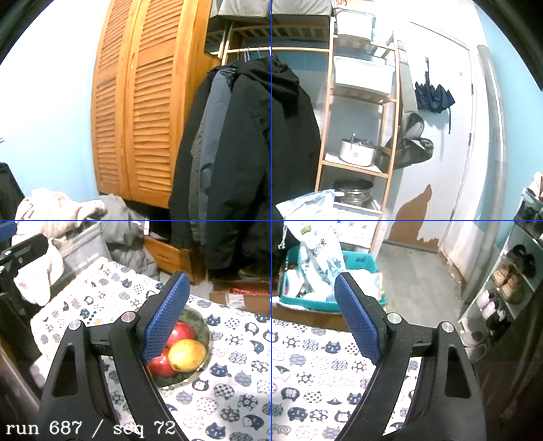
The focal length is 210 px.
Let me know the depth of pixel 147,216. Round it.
approx. 42 in

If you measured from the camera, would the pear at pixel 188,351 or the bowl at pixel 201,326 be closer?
the pear

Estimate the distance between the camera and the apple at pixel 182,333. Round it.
approx. 14 in

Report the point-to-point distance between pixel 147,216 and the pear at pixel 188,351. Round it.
approx. 38 in

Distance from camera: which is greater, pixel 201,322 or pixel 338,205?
pixel 338,205

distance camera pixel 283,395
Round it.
approx. 12 in

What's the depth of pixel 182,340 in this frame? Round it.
approx. 13 in

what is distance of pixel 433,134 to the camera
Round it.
approx. 43 in

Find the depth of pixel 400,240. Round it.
approx. 60 in

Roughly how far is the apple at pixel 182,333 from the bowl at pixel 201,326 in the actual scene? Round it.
approx. 4 in

